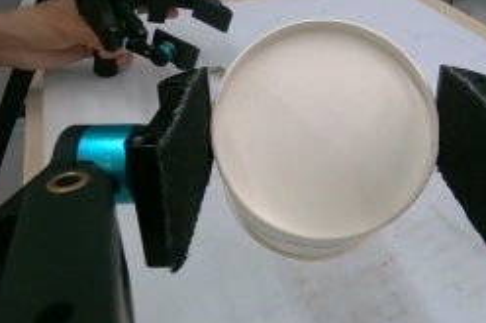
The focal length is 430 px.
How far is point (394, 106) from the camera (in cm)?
10.5
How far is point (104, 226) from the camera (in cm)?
6.0
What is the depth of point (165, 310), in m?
0.246
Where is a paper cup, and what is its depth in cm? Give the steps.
Position in the image: (324, 143)
Endpoints: (259, 37), (381, 226)
Size in pixels = sqrt((381 - 259)^2 + (226 - 37)^2) = 225 px
True size ≈ 5.4 cm
Depth = focal length * true size / size in pixels = 430 * 5.4 / 225 = 10.3 cm
